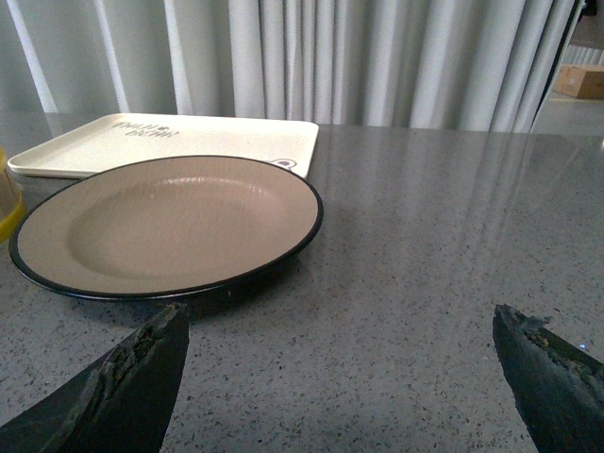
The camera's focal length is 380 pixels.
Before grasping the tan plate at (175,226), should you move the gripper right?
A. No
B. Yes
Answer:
A. No
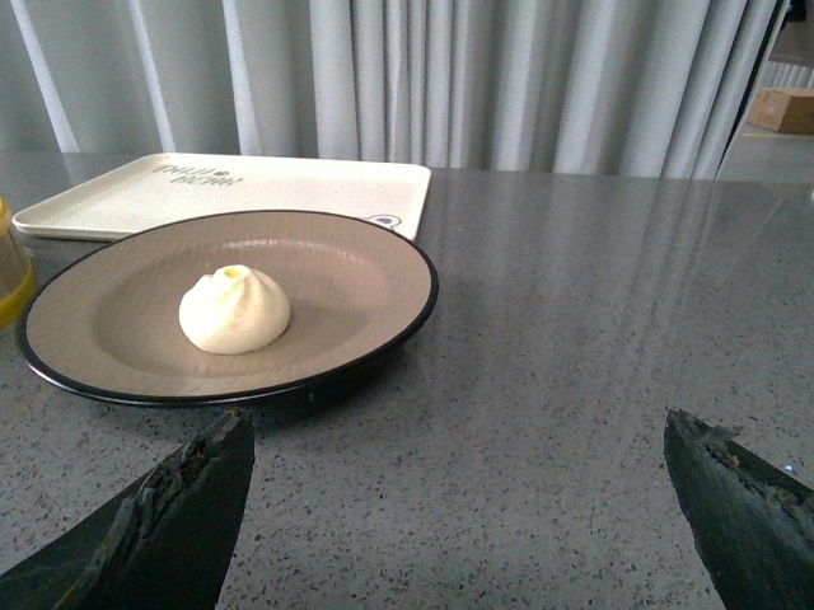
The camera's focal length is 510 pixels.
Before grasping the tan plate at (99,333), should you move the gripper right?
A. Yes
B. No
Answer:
B. No
